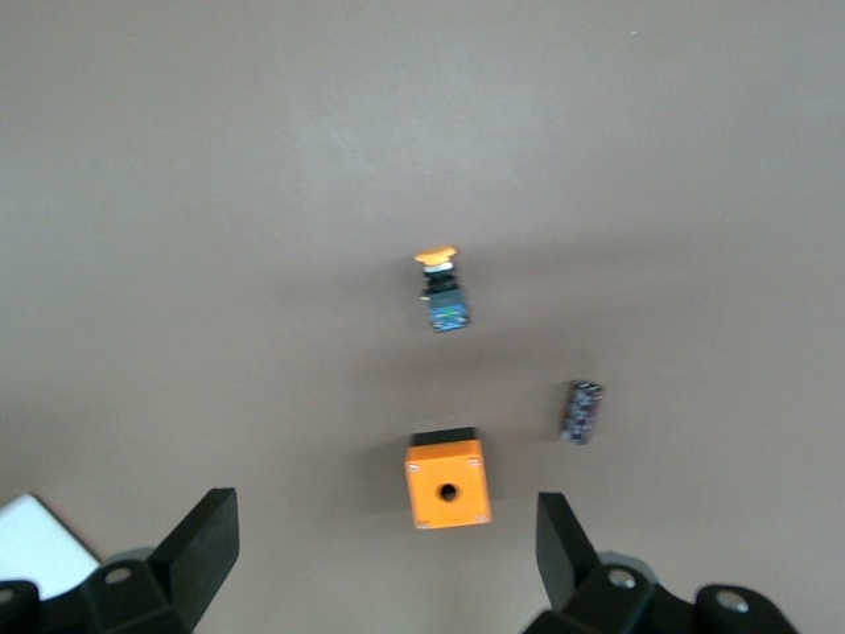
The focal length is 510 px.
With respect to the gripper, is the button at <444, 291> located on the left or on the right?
Right

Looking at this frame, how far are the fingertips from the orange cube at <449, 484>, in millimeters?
About 374 mm

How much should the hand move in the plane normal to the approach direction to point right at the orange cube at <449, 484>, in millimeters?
38 mm to the right, then 149 mm down

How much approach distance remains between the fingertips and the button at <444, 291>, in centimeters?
About 34.5 cm

